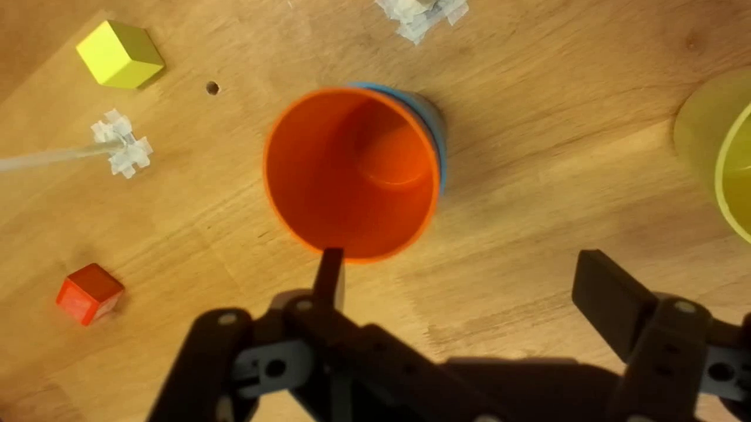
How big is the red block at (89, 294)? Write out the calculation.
Actual size ≈ 4.5 cm
Edges: (68, 276), (109, 311)
Apparent size = sqrt((109 - 68)^2 + (311 - 276)^2) = 54 px
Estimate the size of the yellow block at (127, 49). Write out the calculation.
Actual size ≈ 4.4 cm
Edges: (91, 73), (148, 36)
Apparent size = sqrt((148 - 91)^2 + (73 - 36)^2) = 68 px
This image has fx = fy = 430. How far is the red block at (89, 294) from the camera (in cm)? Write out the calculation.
Depth = focal length * actual size / apparent size = 430 * 4.5 / 54 = 35.8 cm
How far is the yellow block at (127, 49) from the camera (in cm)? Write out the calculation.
Depth = focal length * actual size / apparent size = 430 * 4.4 / 68 = 27.8 cm
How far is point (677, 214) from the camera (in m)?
0.247
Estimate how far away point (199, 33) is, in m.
0.288
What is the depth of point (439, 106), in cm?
26.2
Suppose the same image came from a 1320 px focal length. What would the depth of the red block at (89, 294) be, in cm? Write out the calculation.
Depth = focal length * actual size / apparent size = 1320 * 4.5 / 54 = 110.0 cm
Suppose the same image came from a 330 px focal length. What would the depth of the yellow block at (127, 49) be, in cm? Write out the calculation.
Depth = focal length * actual size / apparent size = 330 * 4.4 / 68 = 21.4 cm
